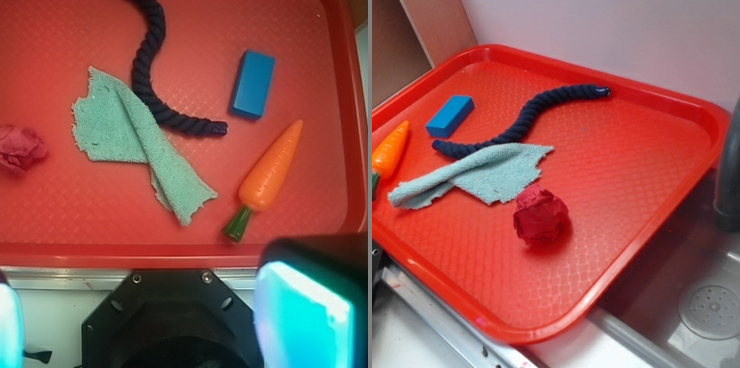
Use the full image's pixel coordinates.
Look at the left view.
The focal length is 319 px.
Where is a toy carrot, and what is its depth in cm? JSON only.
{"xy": [268, 174], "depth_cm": 27.6}
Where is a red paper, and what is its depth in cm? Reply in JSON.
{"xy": [16, 145], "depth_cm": 25.9}
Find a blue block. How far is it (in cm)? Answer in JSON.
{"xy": [251, 84], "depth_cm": 29.0}
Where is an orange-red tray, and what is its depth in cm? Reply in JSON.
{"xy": [22, 28], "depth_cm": 30.2}
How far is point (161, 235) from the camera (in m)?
0.284
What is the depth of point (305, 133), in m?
0.293
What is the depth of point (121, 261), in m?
0.270
